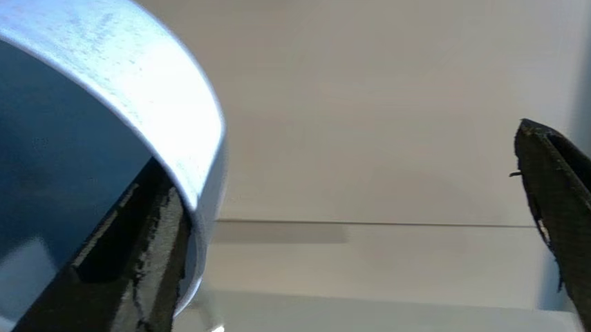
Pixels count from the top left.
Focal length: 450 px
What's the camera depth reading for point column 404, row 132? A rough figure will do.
11 in
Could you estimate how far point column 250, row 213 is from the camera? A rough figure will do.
15 in
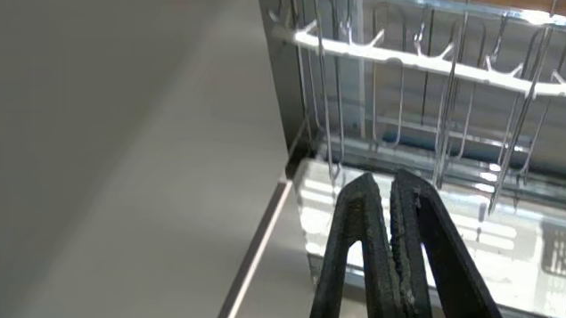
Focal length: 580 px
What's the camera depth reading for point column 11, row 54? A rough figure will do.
9 in
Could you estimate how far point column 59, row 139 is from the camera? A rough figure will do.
10 in
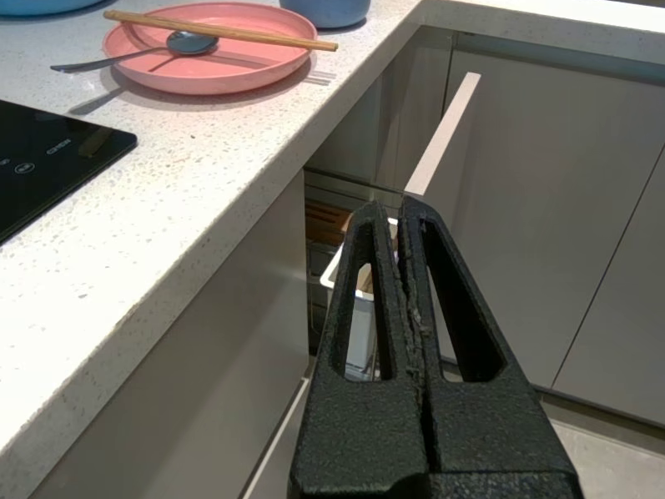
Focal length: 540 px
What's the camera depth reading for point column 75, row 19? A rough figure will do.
23 in
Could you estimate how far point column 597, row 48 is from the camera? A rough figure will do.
27 in
